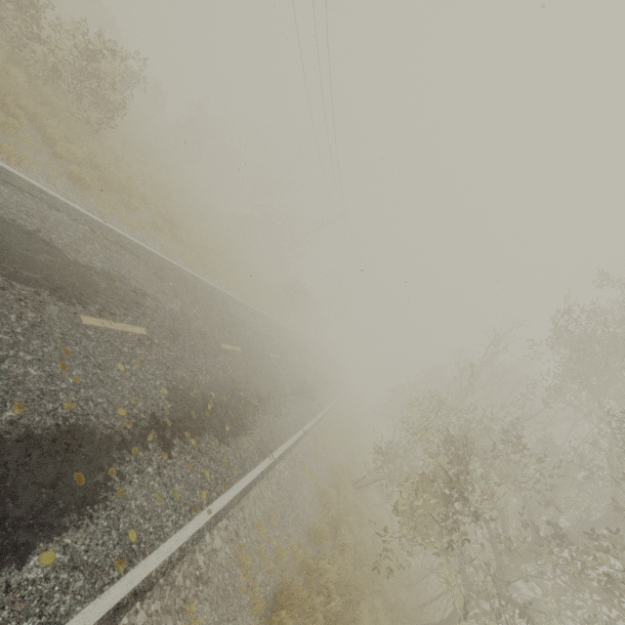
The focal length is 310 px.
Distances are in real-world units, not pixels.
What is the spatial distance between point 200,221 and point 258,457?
16.0m

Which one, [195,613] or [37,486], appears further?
[195,613]

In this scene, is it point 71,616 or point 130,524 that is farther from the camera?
point 130,524

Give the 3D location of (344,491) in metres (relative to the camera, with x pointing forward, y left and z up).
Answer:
(11.70, -1.19, -6.71)

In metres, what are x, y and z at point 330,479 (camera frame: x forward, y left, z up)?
(12.48, -0.72, -6.69)

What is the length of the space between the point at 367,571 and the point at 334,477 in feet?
13.9

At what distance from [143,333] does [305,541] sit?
20.8 feet

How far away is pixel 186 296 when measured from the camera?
9789mm

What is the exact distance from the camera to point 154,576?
3803 mm

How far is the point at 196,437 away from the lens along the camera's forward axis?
5.98 metres

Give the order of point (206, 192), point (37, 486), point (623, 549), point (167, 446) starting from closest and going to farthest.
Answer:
point (37, 486), point (167, 446), point (623, 549), point (206, 192)

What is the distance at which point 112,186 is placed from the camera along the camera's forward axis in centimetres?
983

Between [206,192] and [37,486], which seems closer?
[37,486]

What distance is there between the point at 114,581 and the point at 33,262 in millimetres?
4565

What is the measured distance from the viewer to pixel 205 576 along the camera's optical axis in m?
4.57

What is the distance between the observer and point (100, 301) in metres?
5.77

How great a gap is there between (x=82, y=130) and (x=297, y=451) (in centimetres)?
1255

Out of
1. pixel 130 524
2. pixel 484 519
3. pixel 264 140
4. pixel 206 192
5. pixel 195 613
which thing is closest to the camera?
pixel 130 524

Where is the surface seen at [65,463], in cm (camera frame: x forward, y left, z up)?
(353, 279, -171)

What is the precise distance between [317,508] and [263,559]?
13.6 feet

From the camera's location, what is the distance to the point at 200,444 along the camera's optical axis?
596cm
